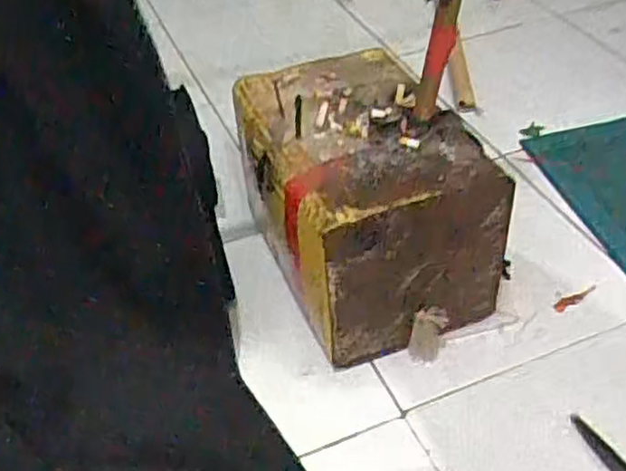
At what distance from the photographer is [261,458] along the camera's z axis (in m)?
0.774

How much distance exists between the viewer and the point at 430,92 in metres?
0.861

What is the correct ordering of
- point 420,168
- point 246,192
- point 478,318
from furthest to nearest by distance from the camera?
point 246,192, point 478,318, point 420,168

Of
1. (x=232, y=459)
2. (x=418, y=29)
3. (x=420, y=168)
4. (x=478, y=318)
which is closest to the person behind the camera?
(x=232, y=459)

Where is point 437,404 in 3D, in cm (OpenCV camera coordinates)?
(15.0, 20.3, 85.1)

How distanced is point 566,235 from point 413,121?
1.028 ft

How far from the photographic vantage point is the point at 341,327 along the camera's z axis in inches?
34.26

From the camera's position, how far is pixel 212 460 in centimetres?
76.2

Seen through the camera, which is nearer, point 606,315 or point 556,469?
point 556,469

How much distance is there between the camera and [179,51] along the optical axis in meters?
1.490

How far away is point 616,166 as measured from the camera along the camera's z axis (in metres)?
1.230

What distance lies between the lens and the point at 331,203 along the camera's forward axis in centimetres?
81.7

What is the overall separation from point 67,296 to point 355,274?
0.325 m

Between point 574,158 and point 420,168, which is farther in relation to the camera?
point 574,158

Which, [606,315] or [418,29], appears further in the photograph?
[418,29]

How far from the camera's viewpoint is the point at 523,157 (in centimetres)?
121.2

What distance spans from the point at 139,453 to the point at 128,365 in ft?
0.337

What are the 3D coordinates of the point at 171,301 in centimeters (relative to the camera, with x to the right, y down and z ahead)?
(-17.3, 8.1, 89.7)

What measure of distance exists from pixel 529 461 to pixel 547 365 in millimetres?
132

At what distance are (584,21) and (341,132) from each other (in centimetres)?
93.2

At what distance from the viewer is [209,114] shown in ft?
4.998

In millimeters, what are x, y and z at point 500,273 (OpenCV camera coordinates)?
(245, 50, 933)

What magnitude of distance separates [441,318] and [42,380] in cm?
47.5
